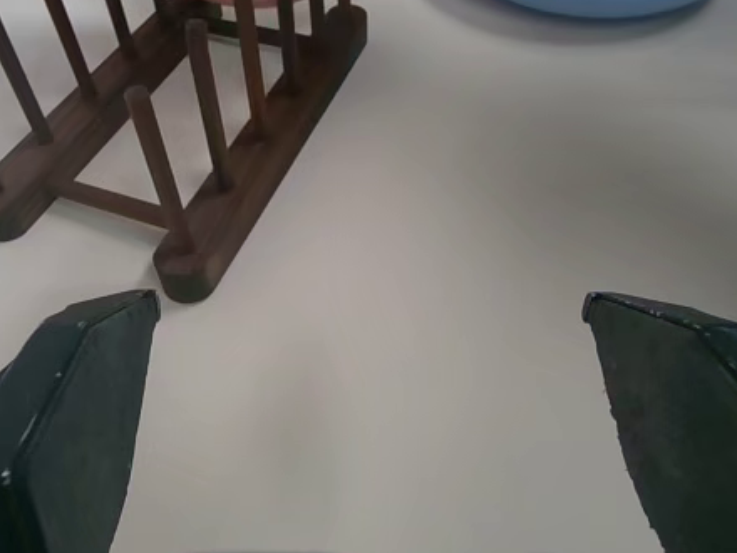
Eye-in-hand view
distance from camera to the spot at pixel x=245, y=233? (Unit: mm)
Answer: 271mm.
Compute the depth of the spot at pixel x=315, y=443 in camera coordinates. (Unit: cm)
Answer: 22.0cm.
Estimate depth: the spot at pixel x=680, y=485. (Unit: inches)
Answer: 3.2in.
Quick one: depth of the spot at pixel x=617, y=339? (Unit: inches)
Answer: 3.9in.
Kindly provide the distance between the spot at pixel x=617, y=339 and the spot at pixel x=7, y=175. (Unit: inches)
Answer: 10.4in.
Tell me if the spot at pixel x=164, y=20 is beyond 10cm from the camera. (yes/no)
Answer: Yes.
